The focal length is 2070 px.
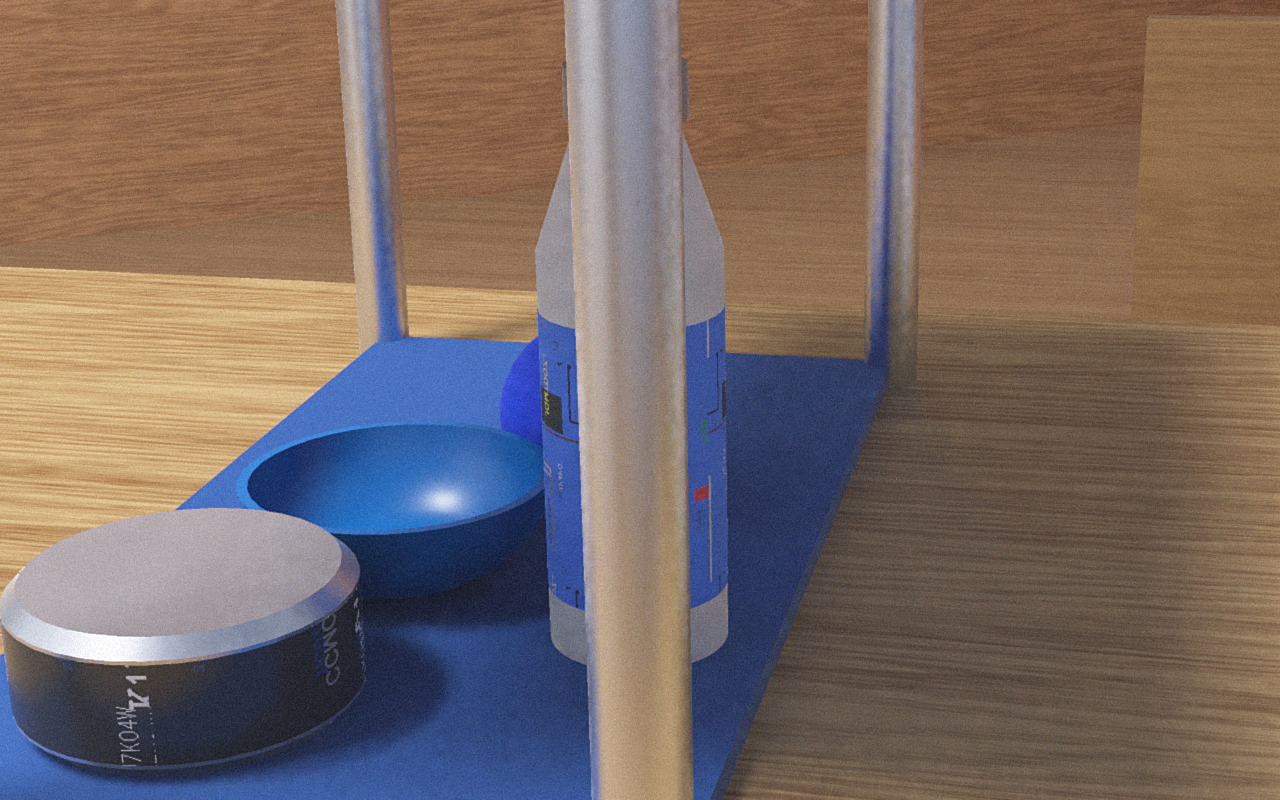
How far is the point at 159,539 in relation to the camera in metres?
0.514

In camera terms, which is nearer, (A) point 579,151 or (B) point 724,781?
(A) point 579,151

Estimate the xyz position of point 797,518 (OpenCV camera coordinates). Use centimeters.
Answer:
(4.6, 3.5, 61.0)

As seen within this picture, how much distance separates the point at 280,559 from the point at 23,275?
46.8 centimetres

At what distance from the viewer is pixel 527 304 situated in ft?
2.810

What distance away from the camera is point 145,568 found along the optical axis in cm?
49.7

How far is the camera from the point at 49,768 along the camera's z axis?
477 mm

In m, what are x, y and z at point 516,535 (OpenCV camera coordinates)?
(-0.033, 0.036, 0.552)

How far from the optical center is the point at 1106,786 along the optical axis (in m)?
0.472

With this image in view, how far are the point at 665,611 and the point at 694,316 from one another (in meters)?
0.137

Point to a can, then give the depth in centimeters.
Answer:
(184, 641), 46.1 centimeters

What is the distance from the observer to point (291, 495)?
0.591m

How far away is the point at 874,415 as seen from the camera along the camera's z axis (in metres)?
0.712

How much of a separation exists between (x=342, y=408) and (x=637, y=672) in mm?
361

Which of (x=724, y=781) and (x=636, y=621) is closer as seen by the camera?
(x=636, y=621)

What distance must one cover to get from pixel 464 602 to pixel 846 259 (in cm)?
296.6

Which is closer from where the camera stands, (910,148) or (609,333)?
(609,333)

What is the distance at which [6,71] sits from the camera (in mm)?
3619
